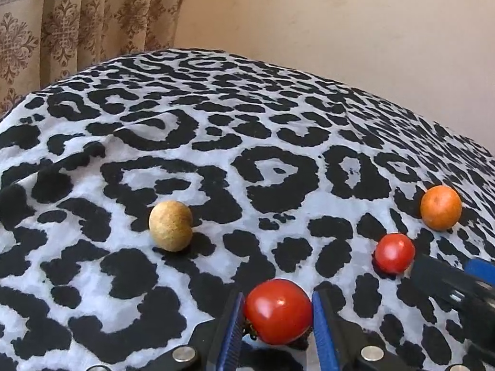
Q1. If the two objects were actually the same size, which would look bigger in the image, the smaller red tomato at (395,253) or the large red tomato at (279,311)?
A1. the large red tomato

Q2. Suppose a depth-based mist overlay is applied to the picture. Which of the smaller red tomato at (395,253) or the large red tomato at (279,311) would be hidden less by the mist?
A2. the large red tomato

Q3. Looking from the bottom of the picture upward, is the large red tomato at (279,311) seen later than the tan round fruit at (170,224)?
A3. no

Q4. To reach the smaller red tomato at (395,253) from the image centre, should the gripper move away from or towards the image's right edge?
A4. towards

Q5. If a gradient fades the image to black at its bottom edge, which of the smaller red tomato at (395,253) or the large red tomato at (279,311) would be dimmed more?
A5. the large red tomato

Q6. To swap the places of the large red tomato at (279,311) and the smaller red tomato at (395,253), which way in the image must the large red tomato at (279,311) move, right or left?
A6. right

